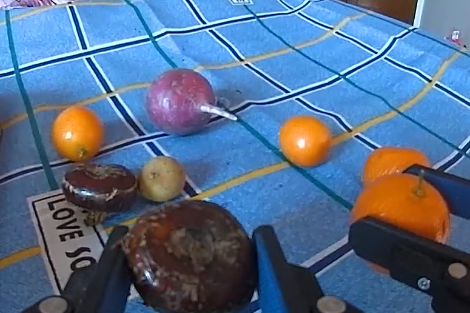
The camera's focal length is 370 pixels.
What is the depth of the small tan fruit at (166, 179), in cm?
20.9
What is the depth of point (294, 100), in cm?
33.6
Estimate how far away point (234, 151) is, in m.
0.26
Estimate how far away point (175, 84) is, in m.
0.26
